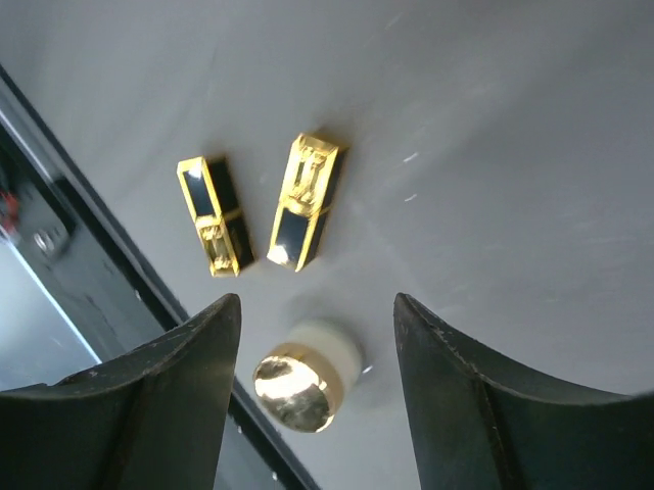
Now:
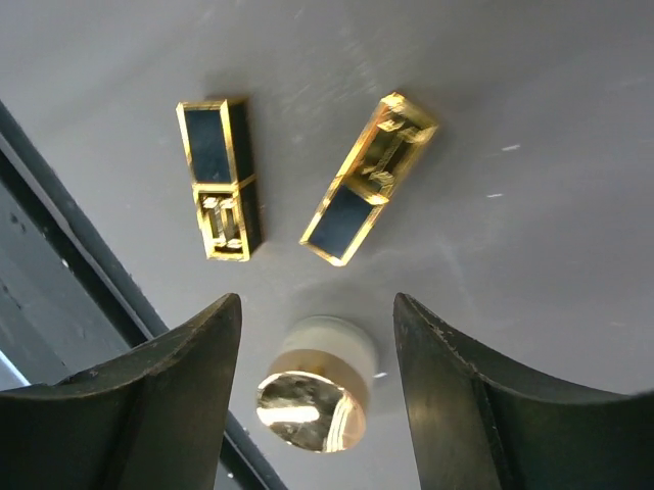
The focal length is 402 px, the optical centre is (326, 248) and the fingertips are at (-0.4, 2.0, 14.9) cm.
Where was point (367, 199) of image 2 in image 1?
[303, 215]
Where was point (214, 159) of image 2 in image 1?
[204, 202]
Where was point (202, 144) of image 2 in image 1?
[197, 191]
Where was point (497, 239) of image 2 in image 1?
[425, 235]
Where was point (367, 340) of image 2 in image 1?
[346, 335]
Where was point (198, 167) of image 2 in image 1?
[197, 209]
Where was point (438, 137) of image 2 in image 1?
[355, 159]
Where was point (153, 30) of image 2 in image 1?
[166, 118]
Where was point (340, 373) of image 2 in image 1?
[315, 361]
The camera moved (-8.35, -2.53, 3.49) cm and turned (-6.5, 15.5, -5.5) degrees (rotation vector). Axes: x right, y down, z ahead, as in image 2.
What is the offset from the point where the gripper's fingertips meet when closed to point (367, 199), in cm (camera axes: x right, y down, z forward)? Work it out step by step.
Same point in image 1: (303, 215)
Lens distortion: small
Without the rotation = (303, 215) rotated by (6.5, -15.5, 5.5) degrees = (194, 157)
Shift in x = 194 - 367 = -173 px
Pixels from centre = 194 - 326 = -132 px
Depth = (focal length * move right - pixels from centre * move ahead) / shift = (402 * (-8.35) - (-132) * 3.49) / (-173) = (-3356.7 - (-460.68)) / (-173) = -2896.02 / (-173) = 16.7 cm
Right of the camera = (x - centre x) * depth / focal length = (367 - 326) * 16.7 / 402 = 1.7 cm
Down from the camera = (y - centre y) * depth / focal length = (199 - 248) * 16.7 / 402 = -2.0 cm
Offset = (right, down, depth) - fingertips = (1.7, -2.0, 16.7) - (-0.4, 2.0, 14.9) = (2.1, -4.0, 1.8) cm
Between the fingers? no
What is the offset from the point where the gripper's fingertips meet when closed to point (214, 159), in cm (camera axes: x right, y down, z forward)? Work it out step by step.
Same point in image 1: (204, 202)
Lens distortion: small
Without the rotation = (204, 202) rotated by (6.5, -15.5, 5.5) degrees = (75, 126)
Shift in x = 75 - 214 = -139 px
Pixels from centre = 75 - 326 = -251 px
Depth = (focal length * move right - pixels from centre * move ahead) / shift = (402 * (-8.35) - (-251) * 3.49) / (-139) = (-3356.7 - (-875.99)) / (-139) = -2480.71 / (-139) = 17.8 cm
Right of the camera = (x - centre x) * depth / focal length = (214 - 326) * 17.8 / 402 = -5.0 cm
Down from the camera = (y - centre y) * depth / focal length = (159 - 248) * 17.8 / 402 = -3.9 cm
Offset = (right, down, depth) - fingertips = (-5.0, -3.9, 17.8) - (-0.4, 2.0, 14.9) = (-4.6, -5.9, 2.9) cm
Between the fingers? no
